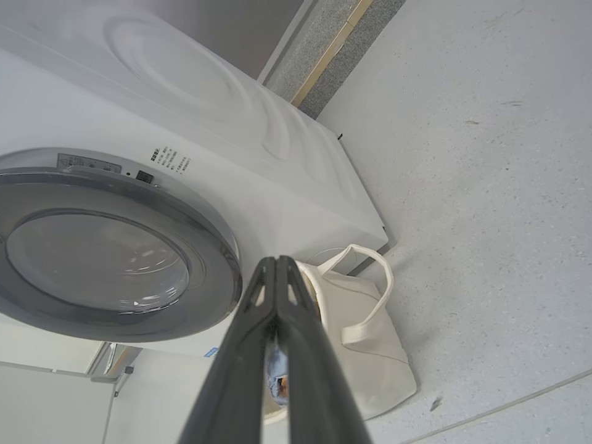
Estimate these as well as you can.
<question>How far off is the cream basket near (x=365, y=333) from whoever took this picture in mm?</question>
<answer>395 millimeters.</answer>
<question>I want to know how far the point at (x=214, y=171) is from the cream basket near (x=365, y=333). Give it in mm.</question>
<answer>296 millimeters.</answer>
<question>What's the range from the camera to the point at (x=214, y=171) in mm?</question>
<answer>417 millimeters.</answer>
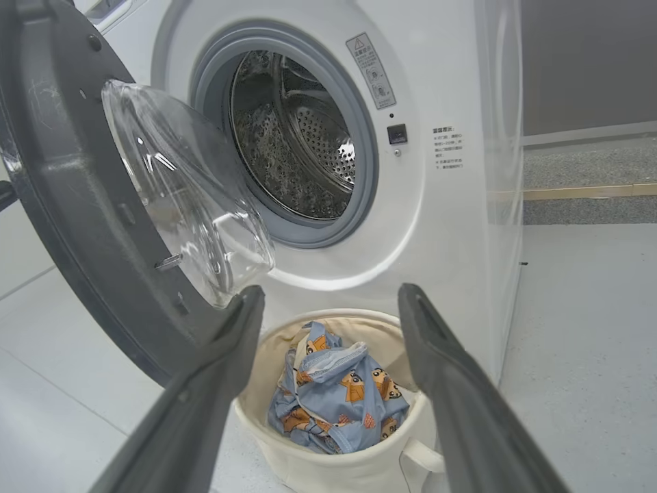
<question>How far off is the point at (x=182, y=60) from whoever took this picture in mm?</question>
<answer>496 millimeters.</answer>
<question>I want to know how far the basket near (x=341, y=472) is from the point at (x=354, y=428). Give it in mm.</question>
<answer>51 millimeters.</answer>
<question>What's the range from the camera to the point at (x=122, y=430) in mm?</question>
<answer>759 millimeters.</answer>
